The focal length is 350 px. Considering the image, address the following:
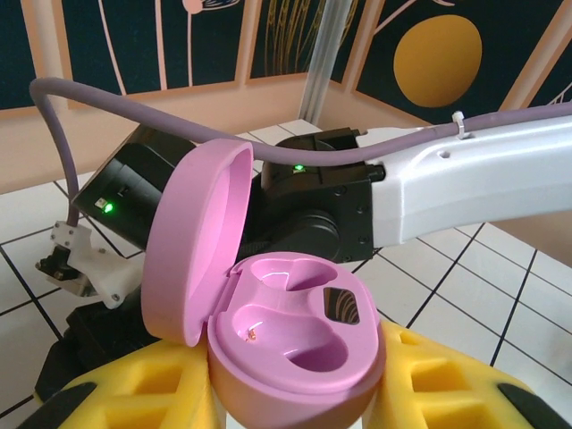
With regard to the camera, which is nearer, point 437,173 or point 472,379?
point 472,379

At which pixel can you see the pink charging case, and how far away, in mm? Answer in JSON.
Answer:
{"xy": [295, 340], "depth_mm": 79}

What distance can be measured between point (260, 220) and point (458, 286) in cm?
44.7

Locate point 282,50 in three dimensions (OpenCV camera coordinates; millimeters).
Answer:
(-3, -362, 768)

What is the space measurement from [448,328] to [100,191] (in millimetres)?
444

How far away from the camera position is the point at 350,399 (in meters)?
0.066

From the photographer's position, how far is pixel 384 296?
1.578 feet

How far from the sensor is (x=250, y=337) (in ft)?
0.255

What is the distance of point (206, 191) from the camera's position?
2.60 inches

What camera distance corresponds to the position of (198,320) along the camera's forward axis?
0.080m

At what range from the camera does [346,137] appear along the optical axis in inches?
8.75

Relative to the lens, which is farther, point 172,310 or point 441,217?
point 441,217

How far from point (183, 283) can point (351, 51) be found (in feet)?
2.912

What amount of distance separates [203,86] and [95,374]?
65.7 cm

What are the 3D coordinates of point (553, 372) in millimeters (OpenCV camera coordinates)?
(338, 196, 440)

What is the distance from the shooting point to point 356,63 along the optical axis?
33.00 inches

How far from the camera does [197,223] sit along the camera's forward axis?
64 mm

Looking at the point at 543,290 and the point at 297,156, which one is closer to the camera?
the point at 297,156
